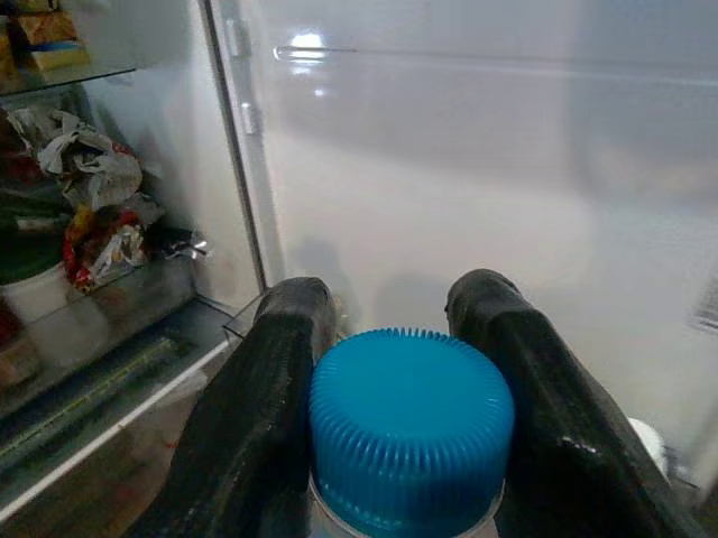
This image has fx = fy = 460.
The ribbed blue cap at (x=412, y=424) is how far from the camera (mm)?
60
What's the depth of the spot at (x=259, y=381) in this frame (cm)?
6
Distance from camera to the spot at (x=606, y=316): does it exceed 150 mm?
Yep
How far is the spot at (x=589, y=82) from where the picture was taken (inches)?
11
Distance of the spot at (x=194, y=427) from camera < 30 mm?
Nope
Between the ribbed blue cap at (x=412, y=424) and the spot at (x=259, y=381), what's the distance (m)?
0.02
